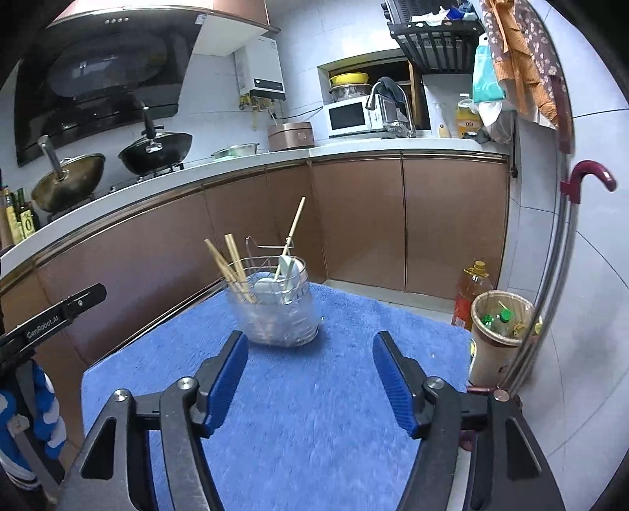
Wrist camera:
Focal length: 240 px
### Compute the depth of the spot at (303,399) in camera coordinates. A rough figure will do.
30 cm

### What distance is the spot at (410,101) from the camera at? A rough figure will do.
106 cm

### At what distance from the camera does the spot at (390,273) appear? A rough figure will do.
113 cm

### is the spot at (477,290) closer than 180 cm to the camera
yes

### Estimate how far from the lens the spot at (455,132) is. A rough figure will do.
102 cm

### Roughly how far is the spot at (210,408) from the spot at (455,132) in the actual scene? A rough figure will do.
153 cm

